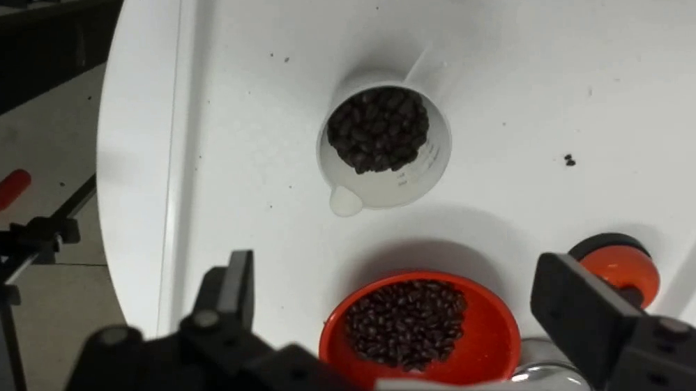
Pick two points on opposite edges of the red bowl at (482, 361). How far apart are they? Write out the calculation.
Physical size ~ 16.4 cm
Edge pixels: (321, 336), (515, 322)
Size in pixels = sqrt((515 - 321)**2 + (336 - 322)**2) = 195 px
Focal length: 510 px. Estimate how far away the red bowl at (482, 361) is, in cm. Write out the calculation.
Distance = focal length * physical size / size in pixels = 510 * 16.4 / 195 = 42.9 cm
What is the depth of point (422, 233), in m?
0.448
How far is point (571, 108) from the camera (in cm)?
39.0
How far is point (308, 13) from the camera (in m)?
0.370
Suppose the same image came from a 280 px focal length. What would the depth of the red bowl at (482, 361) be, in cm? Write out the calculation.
Distance = focal length * physical size / size in pixels = 280 * 16.4 / 195 = 23.5 cm
